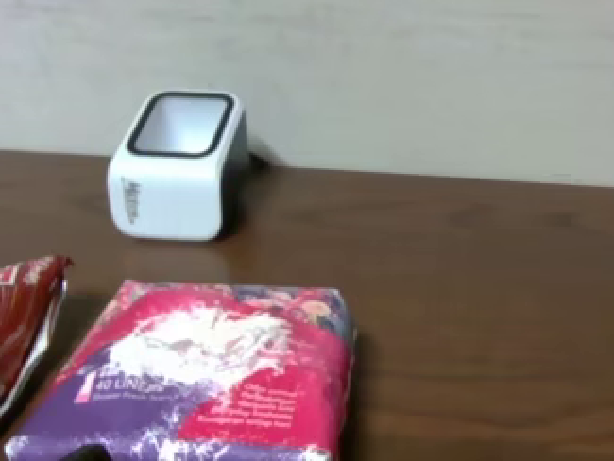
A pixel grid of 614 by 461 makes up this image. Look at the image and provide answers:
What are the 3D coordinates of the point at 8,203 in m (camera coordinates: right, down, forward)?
(-0.249, -0.022, 0.574)

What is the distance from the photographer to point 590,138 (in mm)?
535

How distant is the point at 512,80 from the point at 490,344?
26.9 centimetres

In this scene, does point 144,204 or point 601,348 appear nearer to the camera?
point 601,348

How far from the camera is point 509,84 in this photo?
0.528 metres

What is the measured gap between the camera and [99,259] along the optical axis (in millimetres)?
481

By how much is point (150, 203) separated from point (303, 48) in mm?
193

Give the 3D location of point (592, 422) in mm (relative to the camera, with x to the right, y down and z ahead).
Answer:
(152, 102, 302)

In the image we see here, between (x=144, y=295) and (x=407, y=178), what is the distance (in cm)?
32.5

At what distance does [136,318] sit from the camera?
309 millimetres

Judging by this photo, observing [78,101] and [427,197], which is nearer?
[427,197]

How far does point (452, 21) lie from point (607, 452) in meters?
0.371

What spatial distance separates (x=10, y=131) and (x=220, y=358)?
1.567ft

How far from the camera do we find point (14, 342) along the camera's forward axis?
1.113 feet

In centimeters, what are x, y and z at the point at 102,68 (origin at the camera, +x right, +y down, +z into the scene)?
(-18.0, -14.5, 60.5)

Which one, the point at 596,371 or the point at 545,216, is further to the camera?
the point at 545,216

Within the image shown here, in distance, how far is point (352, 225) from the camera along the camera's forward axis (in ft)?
1.666

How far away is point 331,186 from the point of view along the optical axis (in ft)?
1.892

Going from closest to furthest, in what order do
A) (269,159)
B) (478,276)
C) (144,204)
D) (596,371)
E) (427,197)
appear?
(596,371) → (478,276) → (144,204) → (427,197) → (269,159)

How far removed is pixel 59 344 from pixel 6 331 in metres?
0.061

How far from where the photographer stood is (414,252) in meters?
0.466

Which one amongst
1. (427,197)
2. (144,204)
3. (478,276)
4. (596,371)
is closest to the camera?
(596,371)

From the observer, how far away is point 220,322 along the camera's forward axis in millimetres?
302
